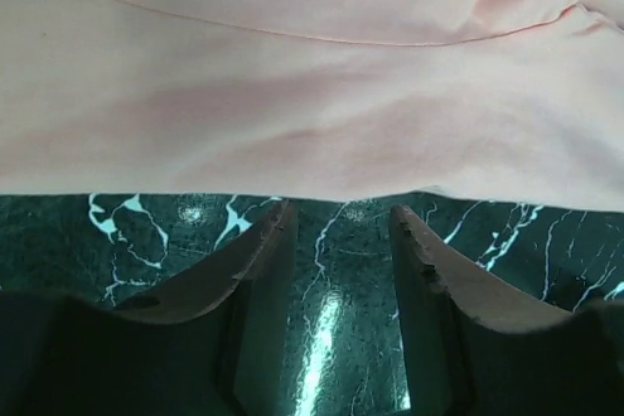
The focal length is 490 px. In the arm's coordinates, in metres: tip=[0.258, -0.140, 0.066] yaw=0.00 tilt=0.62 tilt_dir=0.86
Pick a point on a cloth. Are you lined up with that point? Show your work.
Cloth: pixel (291, 22)
Where the gripper would land if lowered vertically: (285, 151)
Error right in the picture ≈ 0.003 m
Error up in the picture ≈ 0.050 m
Picture right, in the arm's axes = (cos(yaw), sin(yaw)) = (cos(0.00), sin(0.00)) = (1.000, 0.000)
Picture up, in the arm's axes = (-sin(yaw), cos(yaw)) = (0.000, 1.000)
Move = error right × picture right + error up × picture up = 0.003 × (1.000, 0.000) + 0.050 × (0.000, 1.000) = (0.003, 0.050) m
New position = tip + move = (0.258, -0.140) + (0.003, 0.050) = (0.261, -0.090) m
Distance to move = √(0.003² + 0.050²) = 0.050 m
Lined up (within 0.02 m)? 0.050 ≥ 0.02, so no
